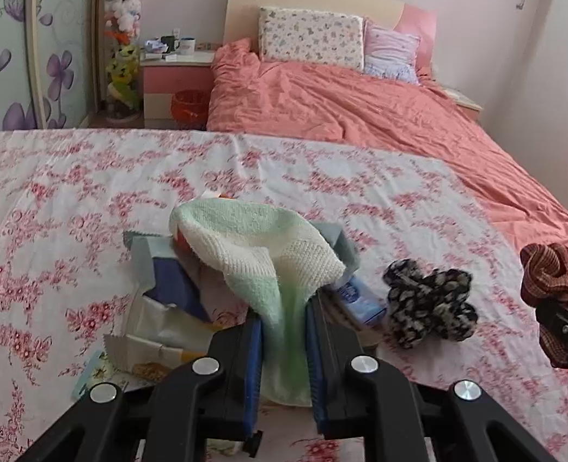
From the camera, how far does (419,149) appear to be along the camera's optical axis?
1210mm

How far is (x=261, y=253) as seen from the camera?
0.442ft

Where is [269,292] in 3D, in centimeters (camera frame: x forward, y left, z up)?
(11.9, 0.5, -2.2)

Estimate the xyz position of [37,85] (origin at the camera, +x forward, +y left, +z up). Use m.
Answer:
(1.150, 1.153, 0.665)

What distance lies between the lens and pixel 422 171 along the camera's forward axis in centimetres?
45.9

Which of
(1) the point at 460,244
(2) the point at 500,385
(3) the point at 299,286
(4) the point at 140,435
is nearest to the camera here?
(4) the point at 140,435

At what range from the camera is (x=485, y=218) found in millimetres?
397

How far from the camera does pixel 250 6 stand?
173.9 cm

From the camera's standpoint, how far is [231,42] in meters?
1.751

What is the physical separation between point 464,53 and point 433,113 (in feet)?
4.115

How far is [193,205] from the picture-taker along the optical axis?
142mm

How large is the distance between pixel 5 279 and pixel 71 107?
1.907 metres

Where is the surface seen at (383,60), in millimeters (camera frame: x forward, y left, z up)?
(1931, -649, 1107)

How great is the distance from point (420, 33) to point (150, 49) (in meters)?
1.854

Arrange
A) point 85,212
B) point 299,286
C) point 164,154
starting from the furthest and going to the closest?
point 164,154, point 85,212, point 299,286

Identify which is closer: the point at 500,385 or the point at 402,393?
the point at 402,393

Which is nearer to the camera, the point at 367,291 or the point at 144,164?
the point at 367,291

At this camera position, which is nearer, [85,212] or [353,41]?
[85,212]

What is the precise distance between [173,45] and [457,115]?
177.6cm

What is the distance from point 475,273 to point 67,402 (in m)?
0.373

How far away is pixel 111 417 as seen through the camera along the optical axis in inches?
2.24

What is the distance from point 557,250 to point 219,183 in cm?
32.0

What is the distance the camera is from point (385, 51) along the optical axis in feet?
6.329
